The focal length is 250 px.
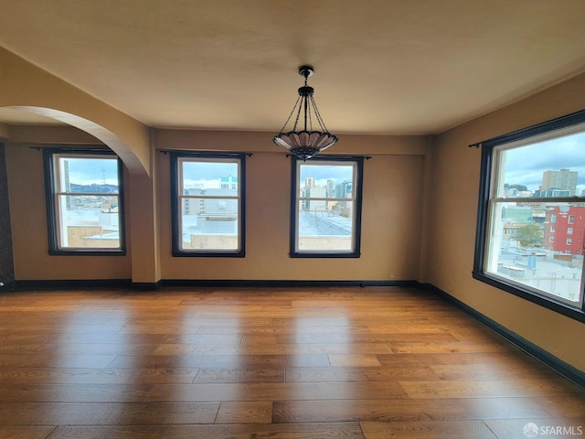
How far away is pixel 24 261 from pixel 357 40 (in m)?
5.62

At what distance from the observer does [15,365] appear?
7.14 feet

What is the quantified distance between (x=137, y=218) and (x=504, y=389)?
4794 mm

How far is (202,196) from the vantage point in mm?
4180

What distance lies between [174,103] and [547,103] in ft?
12.4

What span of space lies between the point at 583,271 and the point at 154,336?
4055 millimetres

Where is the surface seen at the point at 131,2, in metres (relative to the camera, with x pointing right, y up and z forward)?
(-0.88, 1.18, 1.36)

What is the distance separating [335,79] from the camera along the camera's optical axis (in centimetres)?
220

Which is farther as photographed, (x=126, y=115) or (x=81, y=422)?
(x=126, y=115)

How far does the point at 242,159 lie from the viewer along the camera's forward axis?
410cm

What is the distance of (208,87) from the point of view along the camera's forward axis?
2398 millimetres

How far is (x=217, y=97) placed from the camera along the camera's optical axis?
2641 millimetres

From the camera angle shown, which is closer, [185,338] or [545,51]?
[545,51]

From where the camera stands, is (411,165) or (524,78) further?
(411,165)

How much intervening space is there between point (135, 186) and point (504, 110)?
5.00 metres

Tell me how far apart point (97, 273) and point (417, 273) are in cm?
542

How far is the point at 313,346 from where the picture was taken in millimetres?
2547

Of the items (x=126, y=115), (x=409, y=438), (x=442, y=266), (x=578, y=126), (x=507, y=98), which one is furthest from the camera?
(x=442, y=266)

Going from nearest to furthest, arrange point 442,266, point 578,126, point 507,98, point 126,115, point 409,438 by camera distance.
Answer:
point 409,438
point 578,126
point 507,98
point 126,115
point 442,266

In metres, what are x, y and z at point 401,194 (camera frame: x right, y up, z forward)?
(1.86, 0.43, 4.25)

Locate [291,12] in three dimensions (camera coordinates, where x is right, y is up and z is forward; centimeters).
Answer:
(-1, 117, 142)

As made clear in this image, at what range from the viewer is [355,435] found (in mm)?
1580

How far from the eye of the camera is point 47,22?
4.97 feet
